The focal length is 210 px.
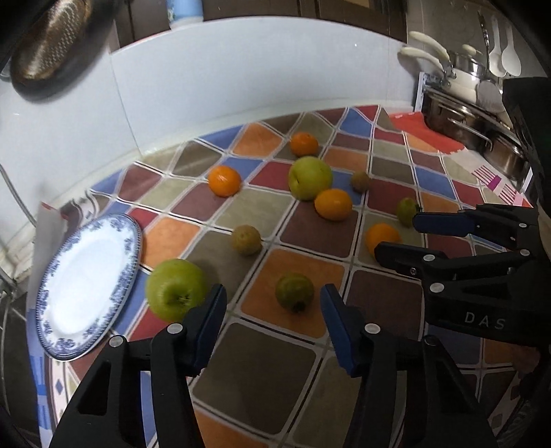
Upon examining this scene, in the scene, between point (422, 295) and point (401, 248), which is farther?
point (422, 295)

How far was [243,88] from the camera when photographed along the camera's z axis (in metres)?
0.306

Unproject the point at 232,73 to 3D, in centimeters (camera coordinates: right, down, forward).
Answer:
(-6.9, -27.2, 28.0)

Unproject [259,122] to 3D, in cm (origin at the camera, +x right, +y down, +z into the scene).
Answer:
(-2.4, -19.3, 33.2)

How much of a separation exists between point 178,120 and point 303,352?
373mm

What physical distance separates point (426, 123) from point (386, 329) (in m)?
0.619

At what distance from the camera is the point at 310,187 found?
0.699 feet

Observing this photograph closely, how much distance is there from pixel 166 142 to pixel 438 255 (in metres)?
0.394

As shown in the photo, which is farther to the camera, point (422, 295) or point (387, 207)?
point (387, 207)

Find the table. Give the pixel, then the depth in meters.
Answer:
[261,372], 0.124 meters

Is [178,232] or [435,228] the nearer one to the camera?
[435,228]

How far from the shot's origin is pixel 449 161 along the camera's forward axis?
0.965ft

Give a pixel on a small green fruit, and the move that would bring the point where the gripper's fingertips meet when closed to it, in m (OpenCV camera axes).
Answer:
(294, 292), offset (0.015, 0.005, 0.010)

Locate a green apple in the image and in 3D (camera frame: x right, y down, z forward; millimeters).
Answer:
[175, 288], at (-67, 37, 131)

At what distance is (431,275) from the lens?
0.083 m

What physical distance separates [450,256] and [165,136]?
447 mm

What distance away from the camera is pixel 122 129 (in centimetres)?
25.8

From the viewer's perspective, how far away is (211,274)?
18.3 centimetres

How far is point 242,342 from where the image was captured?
0.140 meters

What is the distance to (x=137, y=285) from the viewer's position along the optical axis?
0.580 ft
